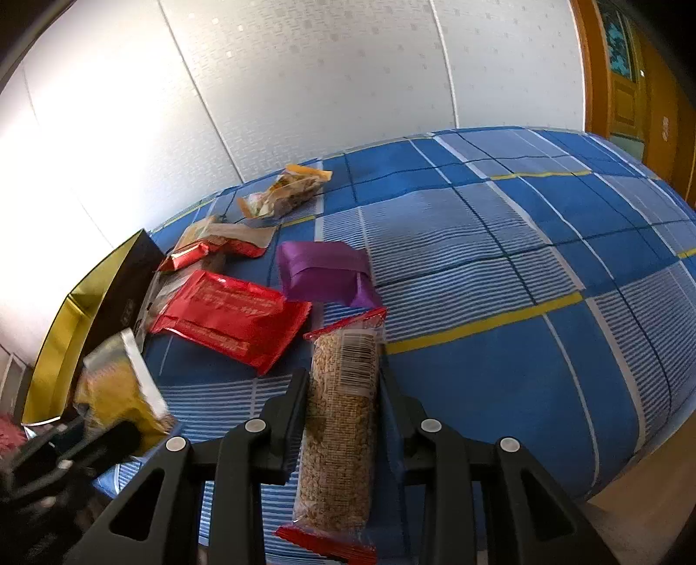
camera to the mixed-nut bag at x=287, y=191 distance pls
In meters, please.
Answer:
0.263 m
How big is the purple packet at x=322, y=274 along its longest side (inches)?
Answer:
2.2 in
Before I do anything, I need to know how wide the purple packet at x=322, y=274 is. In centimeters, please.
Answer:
3.8 cm
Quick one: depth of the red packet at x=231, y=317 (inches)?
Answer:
6.2 in
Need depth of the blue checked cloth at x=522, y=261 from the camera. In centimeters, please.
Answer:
14.9 cm
